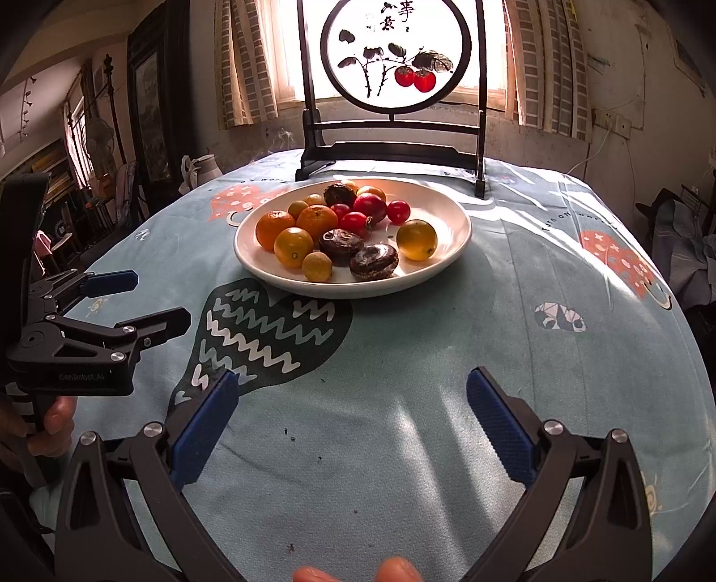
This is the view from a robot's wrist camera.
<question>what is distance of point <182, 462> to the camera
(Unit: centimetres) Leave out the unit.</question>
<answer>5.7</answer>
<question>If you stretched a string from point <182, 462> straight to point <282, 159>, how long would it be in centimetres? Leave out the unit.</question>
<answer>75.0</answer>
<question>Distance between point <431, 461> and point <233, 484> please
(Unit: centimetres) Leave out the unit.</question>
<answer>11.4</answer>
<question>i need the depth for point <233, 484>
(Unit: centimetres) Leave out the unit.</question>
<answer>12.1</answer>
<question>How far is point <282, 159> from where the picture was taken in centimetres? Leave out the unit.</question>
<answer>66.9</answer>
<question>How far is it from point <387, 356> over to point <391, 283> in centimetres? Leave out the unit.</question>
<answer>5.2</answer>
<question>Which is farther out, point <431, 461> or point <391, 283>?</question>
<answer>point <391, 283></answer>
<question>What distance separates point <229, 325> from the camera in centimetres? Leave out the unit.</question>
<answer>22.3</answer>
